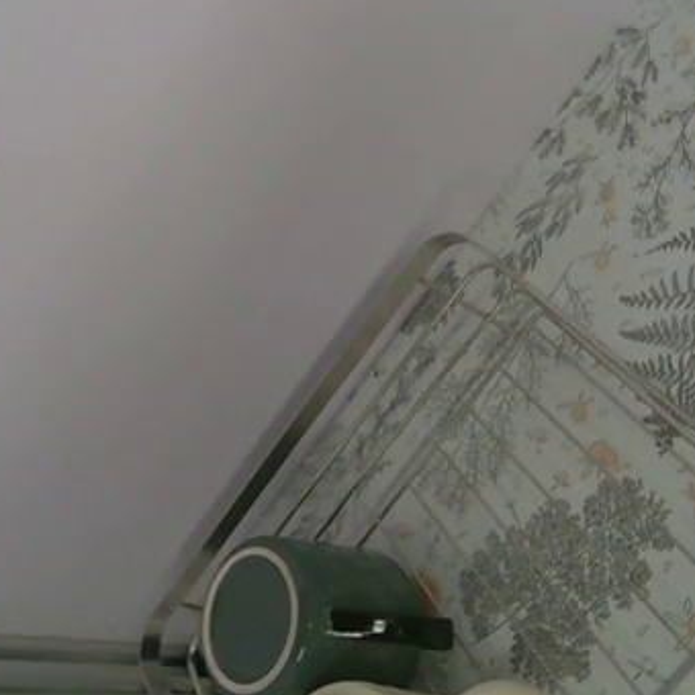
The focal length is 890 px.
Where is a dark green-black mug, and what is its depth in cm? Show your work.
Location: (313, 612)
Opposite edges: (203, 624), (450, 624)
Size in pixels = 450 - 203 = 247 px
Real size ≈ 13.0 cm
Depth = focal length × real size / size in pixels = 890 × 13.0 / 247 = 46.8 cm
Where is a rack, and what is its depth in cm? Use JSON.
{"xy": [481, 452], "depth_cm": 52.1}
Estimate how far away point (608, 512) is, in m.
0.45
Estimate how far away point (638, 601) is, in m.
0.43
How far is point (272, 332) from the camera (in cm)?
55.5
